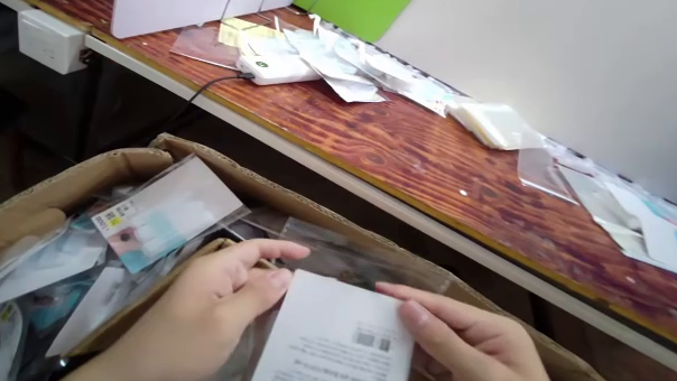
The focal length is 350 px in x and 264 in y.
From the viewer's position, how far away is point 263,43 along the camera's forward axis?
0.558 meters

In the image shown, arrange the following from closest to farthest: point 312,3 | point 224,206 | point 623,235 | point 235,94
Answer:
1. point 224,206
2. point 235,94
3. point 623,235
4. point 312,3

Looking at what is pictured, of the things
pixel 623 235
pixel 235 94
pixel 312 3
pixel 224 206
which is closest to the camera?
pixel 224 206

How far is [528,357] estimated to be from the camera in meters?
0.252

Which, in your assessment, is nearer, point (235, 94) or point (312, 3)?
point (235, 94)

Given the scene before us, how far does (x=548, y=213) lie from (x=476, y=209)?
166 mm

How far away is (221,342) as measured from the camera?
206mm

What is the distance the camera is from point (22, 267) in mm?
330

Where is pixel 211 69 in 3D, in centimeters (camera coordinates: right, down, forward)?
(-18.0, -22.3, 44.7)

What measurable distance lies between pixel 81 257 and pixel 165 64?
1.012ft

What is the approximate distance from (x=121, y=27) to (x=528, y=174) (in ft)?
2.372

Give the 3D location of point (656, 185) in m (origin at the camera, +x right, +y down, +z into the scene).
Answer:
(0.684, -0.032, 0.894)

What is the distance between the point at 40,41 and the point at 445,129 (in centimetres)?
66.9

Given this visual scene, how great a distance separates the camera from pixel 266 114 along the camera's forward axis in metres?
0.440

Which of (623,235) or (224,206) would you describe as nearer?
(224,206)

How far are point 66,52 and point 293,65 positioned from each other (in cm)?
32.6

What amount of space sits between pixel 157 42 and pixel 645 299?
786mm

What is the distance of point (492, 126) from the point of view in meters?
0.689

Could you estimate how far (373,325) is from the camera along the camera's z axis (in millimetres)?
259

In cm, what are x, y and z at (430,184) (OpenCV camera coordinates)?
(12.3, -1.5, 51.5)

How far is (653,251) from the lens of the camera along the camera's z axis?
674mm

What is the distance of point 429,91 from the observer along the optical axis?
0.705 meters
